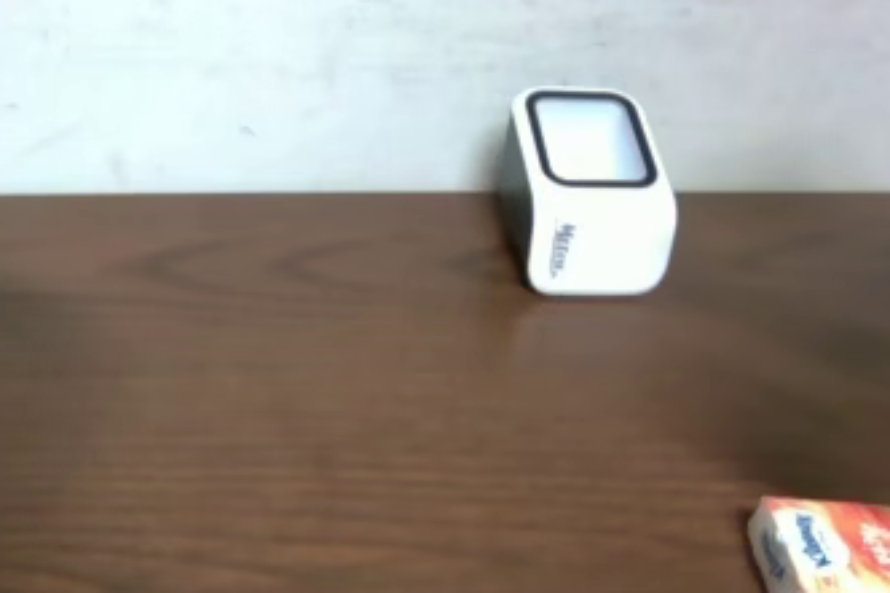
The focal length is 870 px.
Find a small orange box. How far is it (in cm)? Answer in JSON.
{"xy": [861, 562], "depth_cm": 35.1}
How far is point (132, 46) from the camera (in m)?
0.523
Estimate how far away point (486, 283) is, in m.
0.532
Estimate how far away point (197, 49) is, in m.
0.529
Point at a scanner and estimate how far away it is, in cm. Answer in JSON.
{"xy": [596, 191], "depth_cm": 48.7}
